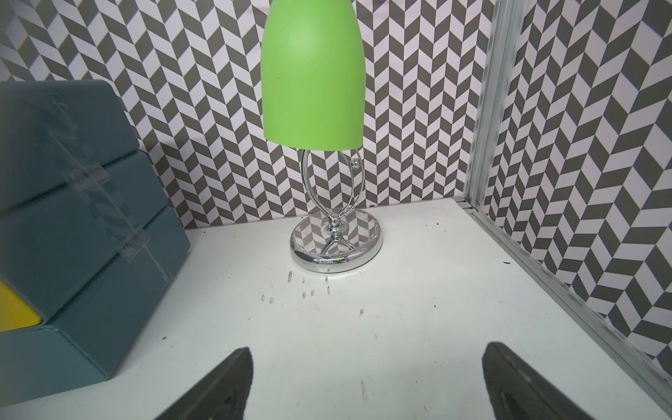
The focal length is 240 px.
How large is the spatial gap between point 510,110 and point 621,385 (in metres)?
0.369

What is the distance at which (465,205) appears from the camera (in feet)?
1.608

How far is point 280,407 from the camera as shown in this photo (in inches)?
7.50

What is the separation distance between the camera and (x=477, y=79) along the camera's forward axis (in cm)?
41.2

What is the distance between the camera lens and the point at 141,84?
0.365 m

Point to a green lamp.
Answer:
(336, 251)

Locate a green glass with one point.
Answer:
[313, 73]

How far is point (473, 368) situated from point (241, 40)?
48.4cm

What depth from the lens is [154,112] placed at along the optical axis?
38.4 centimetres

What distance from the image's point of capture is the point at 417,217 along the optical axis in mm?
438

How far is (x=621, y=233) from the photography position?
26.8 cm

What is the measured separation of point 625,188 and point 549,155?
9.9cm

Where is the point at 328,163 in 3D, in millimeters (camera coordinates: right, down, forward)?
(-34, -95, 449)

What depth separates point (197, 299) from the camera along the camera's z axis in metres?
0.301

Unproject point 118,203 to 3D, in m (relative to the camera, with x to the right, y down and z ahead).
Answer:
(-0.257, -0.014, 0.262)

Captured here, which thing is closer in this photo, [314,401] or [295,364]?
[314,401]

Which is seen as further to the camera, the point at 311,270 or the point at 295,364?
the point at 311,270

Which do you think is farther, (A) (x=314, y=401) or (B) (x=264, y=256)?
(B) (x=264, y=256)

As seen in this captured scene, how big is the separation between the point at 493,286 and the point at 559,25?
331 mm
